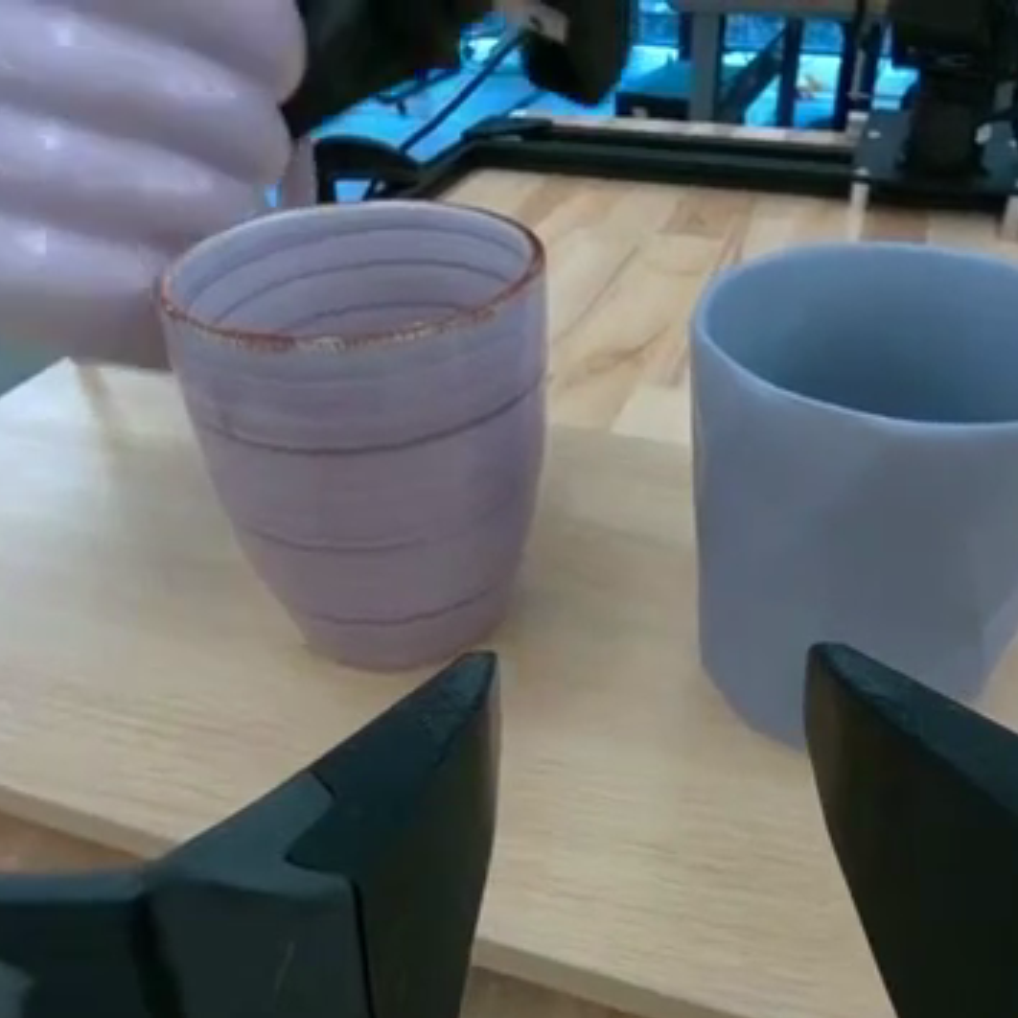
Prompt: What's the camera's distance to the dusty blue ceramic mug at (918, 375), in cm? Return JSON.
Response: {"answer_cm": 23.4}

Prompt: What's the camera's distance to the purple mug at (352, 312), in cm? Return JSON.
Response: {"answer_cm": 25.0}

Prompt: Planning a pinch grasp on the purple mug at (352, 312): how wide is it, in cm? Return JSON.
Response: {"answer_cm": 7.8}

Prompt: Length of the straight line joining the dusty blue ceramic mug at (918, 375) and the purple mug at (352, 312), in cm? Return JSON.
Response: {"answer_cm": 14.8}

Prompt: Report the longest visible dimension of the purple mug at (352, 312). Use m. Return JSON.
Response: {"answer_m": 0.120}

